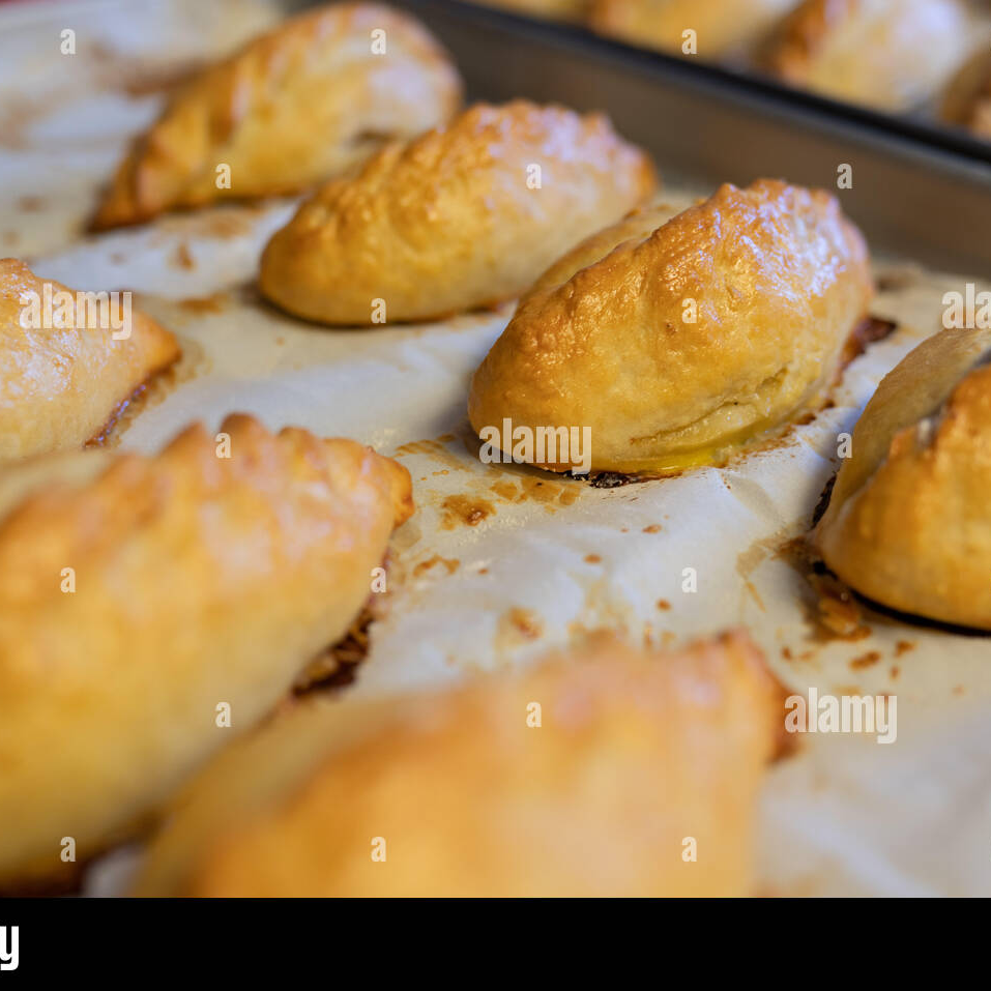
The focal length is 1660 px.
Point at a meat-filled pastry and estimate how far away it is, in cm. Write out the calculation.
Position in the image: (494, 785)
Edge pixels: (154, 844), (774, 748)
Size in the image = √((774 - 154)² + (844 - 748)²) = 627 px
Real size ≈ 10.5 cm
Distance from the camera = focal length × real size / size in the image = 1660 × 10.5 / 627 = 27.8 cm
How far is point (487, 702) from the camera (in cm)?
28.3
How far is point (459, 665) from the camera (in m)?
0.34
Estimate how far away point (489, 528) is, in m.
0.38
